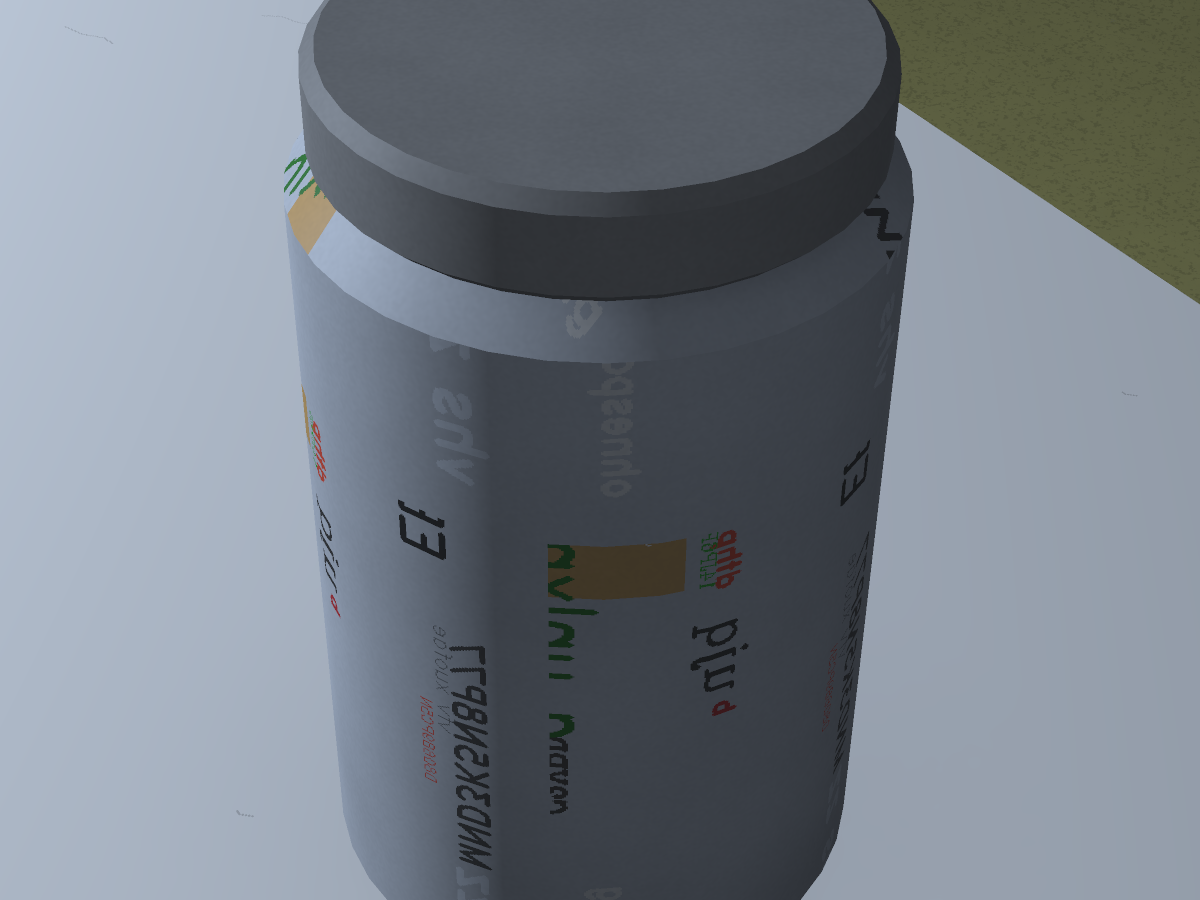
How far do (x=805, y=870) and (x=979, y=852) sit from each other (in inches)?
1.39

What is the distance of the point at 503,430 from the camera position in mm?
267

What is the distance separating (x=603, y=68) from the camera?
10.67 inches

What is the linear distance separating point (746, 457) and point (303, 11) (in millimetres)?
331

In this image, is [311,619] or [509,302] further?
[311,619]

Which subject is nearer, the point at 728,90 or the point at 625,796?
the point at 728,90

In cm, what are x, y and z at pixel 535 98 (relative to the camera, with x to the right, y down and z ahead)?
(-0.8, -4.2, 26.5)

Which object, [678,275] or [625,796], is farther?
[625,796]

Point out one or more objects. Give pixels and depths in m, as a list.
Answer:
- jar (596, 430): 0.265 m

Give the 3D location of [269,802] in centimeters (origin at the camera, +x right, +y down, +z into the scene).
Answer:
(-5.4, 5.8, 36.7)

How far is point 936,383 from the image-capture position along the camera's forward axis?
454 millimetres

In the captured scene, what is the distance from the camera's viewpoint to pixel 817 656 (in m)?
0.31

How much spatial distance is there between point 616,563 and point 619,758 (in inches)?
1.41

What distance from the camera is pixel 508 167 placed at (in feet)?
0.83

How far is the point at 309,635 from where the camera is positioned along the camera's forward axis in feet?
1.30

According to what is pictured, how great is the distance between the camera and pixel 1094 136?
78.03 inches

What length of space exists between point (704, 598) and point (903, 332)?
19.3cm

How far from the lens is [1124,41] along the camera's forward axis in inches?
83.17
